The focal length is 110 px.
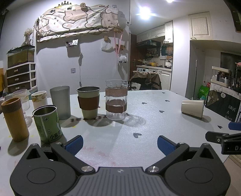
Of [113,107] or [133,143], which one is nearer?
[133,143]

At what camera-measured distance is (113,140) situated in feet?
0.936

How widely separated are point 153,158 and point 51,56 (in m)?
1.345

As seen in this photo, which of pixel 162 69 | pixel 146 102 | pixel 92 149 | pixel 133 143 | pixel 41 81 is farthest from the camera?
pixel 162 69

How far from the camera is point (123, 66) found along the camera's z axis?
1.302m

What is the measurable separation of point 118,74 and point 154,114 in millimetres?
1005

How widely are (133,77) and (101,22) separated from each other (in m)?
0.798

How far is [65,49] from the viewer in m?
1.016

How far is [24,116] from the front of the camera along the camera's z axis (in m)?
0.250

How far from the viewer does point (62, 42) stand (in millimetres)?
967

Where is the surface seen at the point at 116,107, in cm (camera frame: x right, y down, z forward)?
(-1.1, -0.9, 37.3)

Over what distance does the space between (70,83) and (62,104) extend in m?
0.960

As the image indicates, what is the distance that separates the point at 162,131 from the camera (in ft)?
1.064

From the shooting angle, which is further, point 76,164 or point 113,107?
point 113,107

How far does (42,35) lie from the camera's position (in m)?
0.811

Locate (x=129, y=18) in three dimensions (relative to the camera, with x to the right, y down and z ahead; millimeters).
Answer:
(124, -1154, 1061)

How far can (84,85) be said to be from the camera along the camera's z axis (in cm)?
125.2

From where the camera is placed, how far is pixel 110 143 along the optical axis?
275 millimetres

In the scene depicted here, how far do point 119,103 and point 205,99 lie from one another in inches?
67.93

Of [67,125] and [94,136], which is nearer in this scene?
[94,136]

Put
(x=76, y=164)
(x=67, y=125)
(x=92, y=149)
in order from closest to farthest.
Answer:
1. (x=76, y=164)
2. (x=92, y=149)
3. (x=67, y=125)

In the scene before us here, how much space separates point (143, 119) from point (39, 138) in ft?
1.164

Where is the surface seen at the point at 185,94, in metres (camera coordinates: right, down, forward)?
(1.160, -0.263, 1.721)
